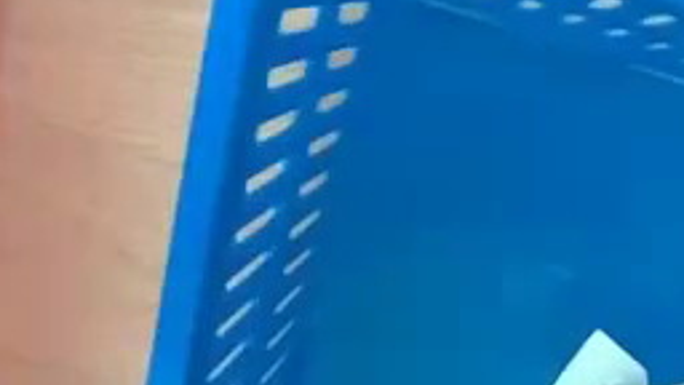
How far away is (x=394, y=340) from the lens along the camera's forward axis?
6.64 inches

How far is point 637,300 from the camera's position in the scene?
0.16m

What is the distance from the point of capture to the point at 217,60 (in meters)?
0.10

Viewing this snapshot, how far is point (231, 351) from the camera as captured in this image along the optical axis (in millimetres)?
129

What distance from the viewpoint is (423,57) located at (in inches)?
6.03

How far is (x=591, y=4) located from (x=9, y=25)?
10.1 centimetres

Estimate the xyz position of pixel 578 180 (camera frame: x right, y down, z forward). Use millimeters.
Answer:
(43, -2, 155)

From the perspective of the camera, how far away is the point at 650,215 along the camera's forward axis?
0.15m

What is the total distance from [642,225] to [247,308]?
7.3cm

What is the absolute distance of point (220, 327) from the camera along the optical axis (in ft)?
0.40

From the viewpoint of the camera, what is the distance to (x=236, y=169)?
0.11 metres

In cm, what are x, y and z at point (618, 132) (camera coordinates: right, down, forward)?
(4.9, -1.1, 15.1)

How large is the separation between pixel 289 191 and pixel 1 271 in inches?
2.78

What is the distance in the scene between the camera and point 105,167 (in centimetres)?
17.0

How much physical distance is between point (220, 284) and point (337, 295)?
54mm

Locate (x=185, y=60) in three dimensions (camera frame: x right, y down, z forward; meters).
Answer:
(-0.025, -0.022, 0.162)
